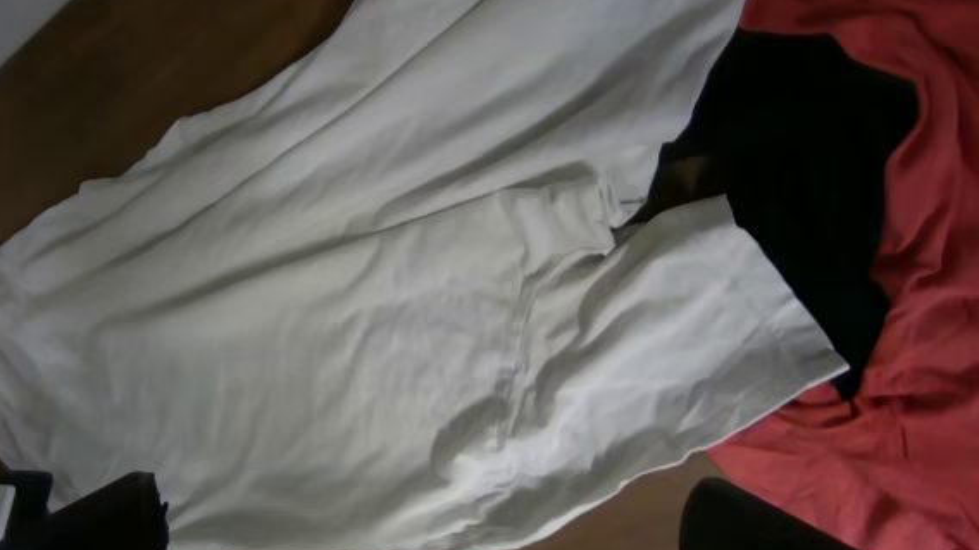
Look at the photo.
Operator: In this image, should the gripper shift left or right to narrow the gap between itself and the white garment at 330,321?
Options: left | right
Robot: left
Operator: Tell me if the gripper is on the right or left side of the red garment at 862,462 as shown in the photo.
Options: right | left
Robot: left
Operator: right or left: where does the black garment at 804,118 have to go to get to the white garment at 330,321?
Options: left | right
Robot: left
